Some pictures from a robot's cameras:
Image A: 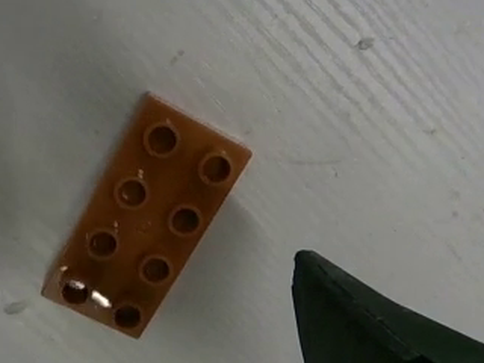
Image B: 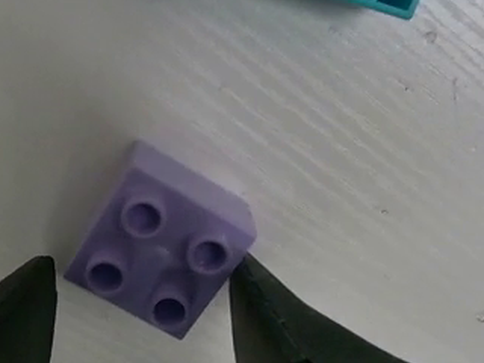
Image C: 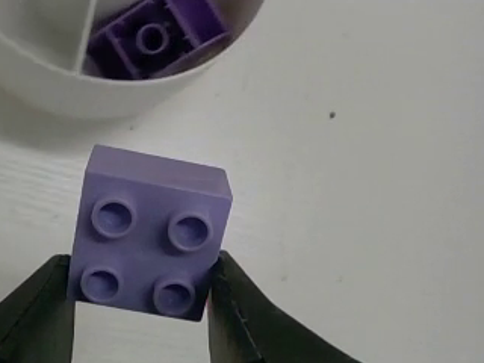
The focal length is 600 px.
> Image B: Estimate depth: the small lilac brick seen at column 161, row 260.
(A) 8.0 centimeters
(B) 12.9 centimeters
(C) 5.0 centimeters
(B) 12.9 centimeters
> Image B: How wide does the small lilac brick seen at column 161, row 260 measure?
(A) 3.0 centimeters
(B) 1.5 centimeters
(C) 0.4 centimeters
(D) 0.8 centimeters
(A) 3.0 centimeters
